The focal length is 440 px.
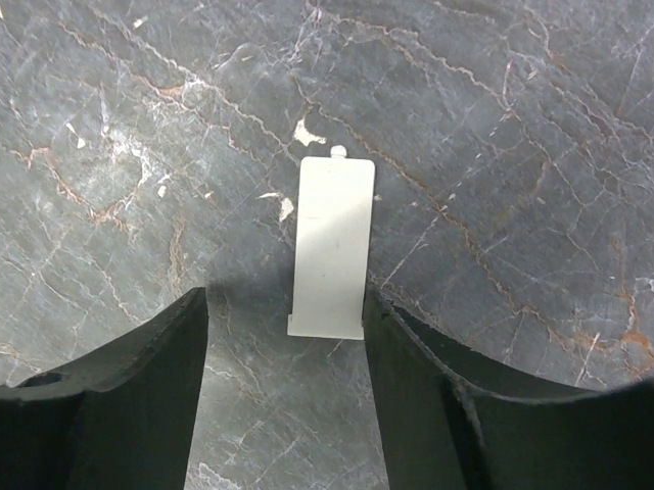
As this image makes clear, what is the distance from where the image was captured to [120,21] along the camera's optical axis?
13.5cm

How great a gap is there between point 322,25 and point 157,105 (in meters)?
0.06

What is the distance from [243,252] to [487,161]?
8.6 cm

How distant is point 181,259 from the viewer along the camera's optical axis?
15.0 centimetres

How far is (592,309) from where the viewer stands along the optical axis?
6.23 inches

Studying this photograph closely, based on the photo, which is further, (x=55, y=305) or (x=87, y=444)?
(x=55, y=305)

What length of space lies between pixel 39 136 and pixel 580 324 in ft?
0.64

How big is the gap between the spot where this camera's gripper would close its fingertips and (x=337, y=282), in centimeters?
1.9

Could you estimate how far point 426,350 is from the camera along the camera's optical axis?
93 mm

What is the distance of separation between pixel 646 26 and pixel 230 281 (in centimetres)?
15.2

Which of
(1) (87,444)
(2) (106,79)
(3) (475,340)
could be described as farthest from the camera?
(3) (475,340)

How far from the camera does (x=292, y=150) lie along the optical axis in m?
0.14

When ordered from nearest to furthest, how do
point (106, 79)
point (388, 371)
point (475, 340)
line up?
1. point (388, 371)
2. point (106, 79)
3. point (475, 340)

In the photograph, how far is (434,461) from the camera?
79 millimetres

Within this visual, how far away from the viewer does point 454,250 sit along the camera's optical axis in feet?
0.50

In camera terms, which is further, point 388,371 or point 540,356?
point 540,356

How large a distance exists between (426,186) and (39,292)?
0.14 meters

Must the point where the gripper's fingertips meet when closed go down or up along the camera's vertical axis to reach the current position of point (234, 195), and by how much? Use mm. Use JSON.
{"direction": "up", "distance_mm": 34}

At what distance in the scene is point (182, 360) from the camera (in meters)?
0.11

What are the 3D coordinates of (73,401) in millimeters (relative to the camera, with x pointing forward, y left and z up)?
(55, 33, -21)

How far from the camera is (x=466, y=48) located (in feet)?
0.46

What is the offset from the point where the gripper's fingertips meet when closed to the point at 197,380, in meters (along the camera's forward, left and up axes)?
(-0.022, 0.024, -0.022)

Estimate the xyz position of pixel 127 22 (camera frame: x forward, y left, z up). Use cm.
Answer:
(13.5, 6.3, 7.1)

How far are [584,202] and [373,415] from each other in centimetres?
10.2

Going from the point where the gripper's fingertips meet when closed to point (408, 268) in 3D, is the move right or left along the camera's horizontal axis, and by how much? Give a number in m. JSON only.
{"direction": "right", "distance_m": 0.042}

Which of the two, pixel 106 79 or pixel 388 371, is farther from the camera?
pixel 106 79

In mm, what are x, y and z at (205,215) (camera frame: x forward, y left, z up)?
(147, 41, 10)
